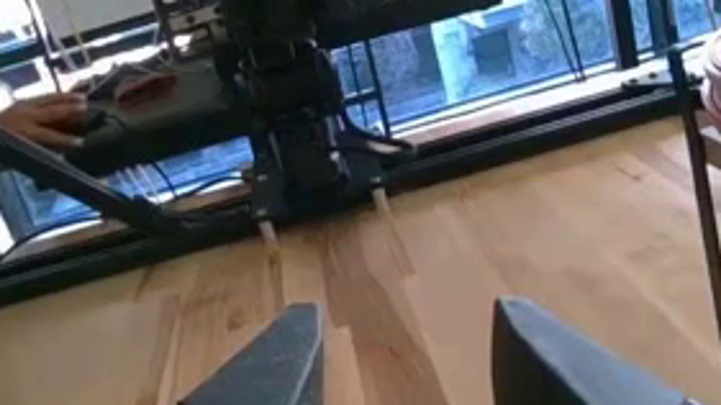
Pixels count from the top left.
* **more remote of the spot at pixel [322, 226] and the spot at pixel [134, 344]:** The spot at pixel [322, 226]
* **3D distance between the spot at pixel [134, 344] and the spot at pixel [322, 226]:** 0.21 metres
* **est. distance the spot at pixel [427, 367] to the spot at pixel [11, 375]:** 0.33 metres
